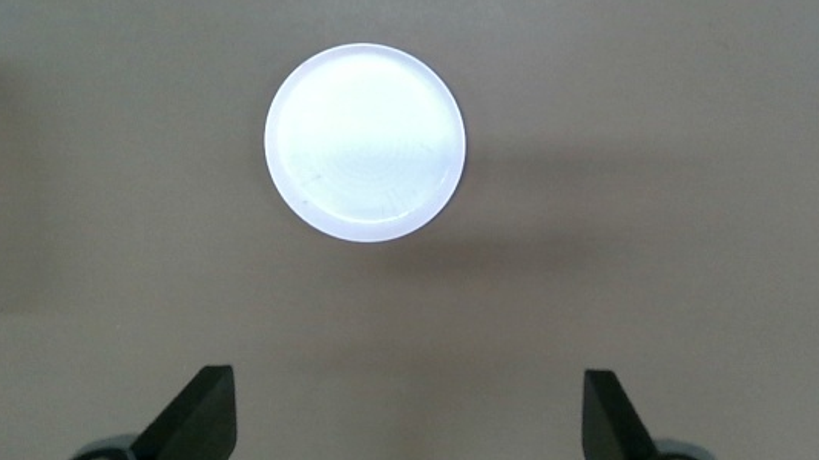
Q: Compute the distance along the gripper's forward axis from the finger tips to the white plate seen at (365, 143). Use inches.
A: Roughly 15.5 inches.
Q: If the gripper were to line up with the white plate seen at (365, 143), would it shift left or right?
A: Pretty sure it's left.
